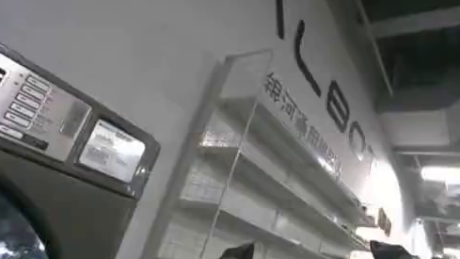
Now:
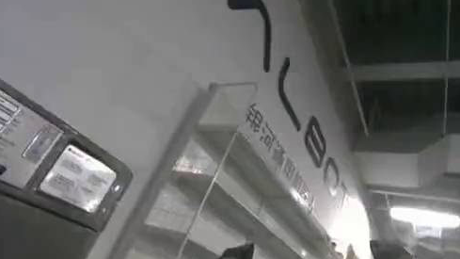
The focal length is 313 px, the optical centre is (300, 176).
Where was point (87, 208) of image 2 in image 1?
[123, 179]
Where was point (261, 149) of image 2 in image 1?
[283, 118]
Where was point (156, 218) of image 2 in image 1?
[189, 192]
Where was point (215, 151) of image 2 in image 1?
[238, 123]
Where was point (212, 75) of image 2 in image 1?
[227, 47]
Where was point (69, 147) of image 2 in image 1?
[99, 122]
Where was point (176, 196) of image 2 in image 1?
[205, 170]
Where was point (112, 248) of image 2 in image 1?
[153, 222]
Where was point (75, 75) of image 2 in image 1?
[98, 61]
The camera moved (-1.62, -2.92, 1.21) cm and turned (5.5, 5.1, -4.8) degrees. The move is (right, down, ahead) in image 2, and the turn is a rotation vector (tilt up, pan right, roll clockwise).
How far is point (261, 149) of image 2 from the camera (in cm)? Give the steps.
Same point in image 1: (283, 118)
Lens distortion: small
Corrected for the turn = (283, 118) rotated by (-5.5, -5.1, 4.8) degrees = (259, 146)
Shift in y = 146 - 149 = -3 px, too small to triangulate
Depth ≈ 271.1 cm
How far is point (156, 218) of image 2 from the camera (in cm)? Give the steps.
Same point in image 1: (189, 192)
Lens distortion: small
Corrected for the turn = (189, 192) rotated by (-5.5, -5.1, 4.8) degrees = (153, 212)
Shift in y = 212 - 218 = -6 px, too small to triangulate
Depth ≈ 167.7 cm
